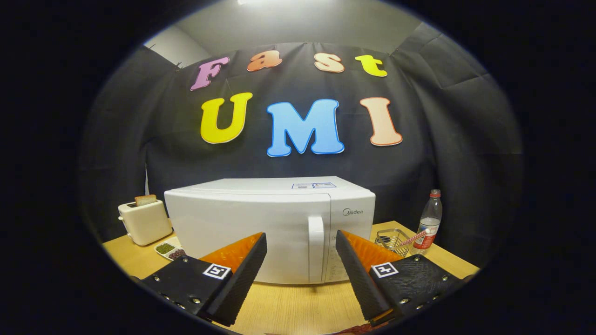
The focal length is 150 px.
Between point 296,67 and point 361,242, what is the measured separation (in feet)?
3.084

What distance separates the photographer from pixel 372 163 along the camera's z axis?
59.5 cm

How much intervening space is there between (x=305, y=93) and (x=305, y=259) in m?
0.751

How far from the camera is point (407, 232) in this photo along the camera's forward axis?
0.410 m

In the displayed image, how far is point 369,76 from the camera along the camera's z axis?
66.1 cm

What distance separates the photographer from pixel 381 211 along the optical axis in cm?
58.3

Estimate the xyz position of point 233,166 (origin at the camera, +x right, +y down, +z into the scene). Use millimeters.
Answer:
(-310, -34, 630)

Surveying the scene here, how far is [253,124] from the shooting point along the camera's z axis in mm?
642

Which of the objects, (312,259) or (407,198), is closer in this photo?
(312,259)

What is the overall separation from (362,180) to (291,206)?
472 millimetres

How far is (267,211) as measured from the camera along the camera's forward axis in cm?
20.2

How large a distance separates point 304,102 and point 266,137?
267 millimetres

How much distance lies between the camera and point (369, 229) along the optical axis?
0.676 feet

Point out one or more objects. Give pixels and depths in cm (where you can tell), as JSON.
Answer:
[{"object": "wire basket", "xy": [391, 239]}, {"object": "cream toaster", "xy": [144, 221]}, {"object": "white microwave", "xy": [260, 223], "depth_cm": 20.3}, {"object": "plastic water bottle", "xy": [430, 221]}, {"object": "wooden table", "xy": [298, 302]}, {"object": "small white dish", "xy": [170, 250]}]

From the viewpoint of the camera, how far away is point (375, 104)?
618 mm

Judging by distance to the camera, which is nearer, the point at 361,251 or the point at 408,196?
the point at 361,251

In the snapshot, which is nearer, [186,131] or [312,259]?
[312,259]

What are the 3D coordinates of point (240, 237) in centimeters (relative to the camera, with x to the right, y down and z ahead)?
(-9.7, 11.5, 20.5)
